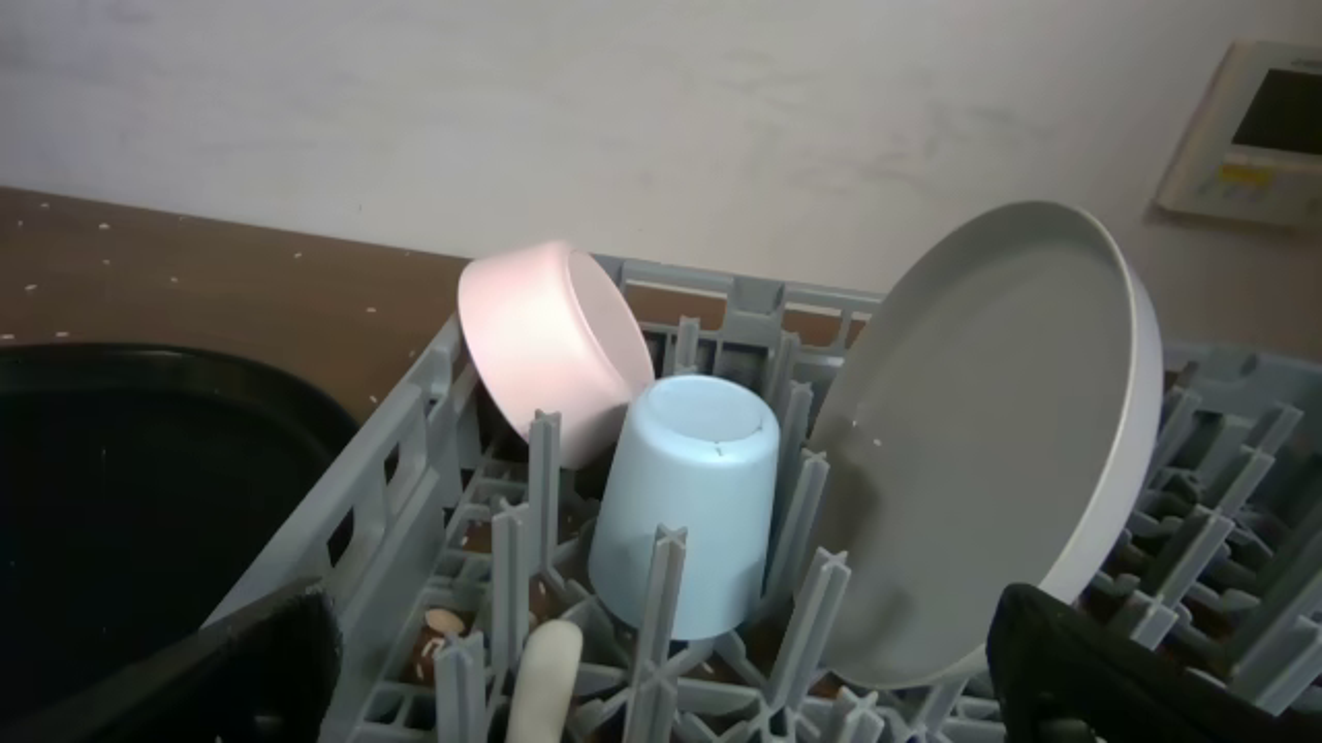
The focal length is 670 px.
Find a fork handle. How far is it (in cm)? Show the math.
Location: (550, 675)
Edges: (517, 676), (573, 689)
Apparent span = √((573 − 517)² + (689 − 676)²) = 57 px
Physical span ≈ 2.0 cm
Depth = focal length × physical span ÷ apparent span = 670 × 2.0 ÷ 57 = 23.5 cm
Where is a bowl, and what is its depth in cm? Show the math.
Location: (550, 331)
Edges: (510, 253), (606, 445)
Apparent span = √((606 − 510)² + (445 − 253)²) = 215 px
Physical span ≈ 9.8 cm
Depth = focal length × physical span ÷ apparent span = 670 × 9.8 ÷ 215 = 30.5 cm
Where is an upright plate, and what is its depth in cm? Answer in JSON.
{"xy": [992, 496], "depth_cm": 22.1}
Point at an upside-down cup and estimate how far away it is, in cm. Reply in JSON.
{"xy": [690, 504], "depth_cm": 23.3}
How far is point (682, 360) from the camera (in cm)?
41.2
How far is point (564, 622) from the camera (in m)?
0.250
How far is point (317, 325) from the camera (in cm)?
49.0
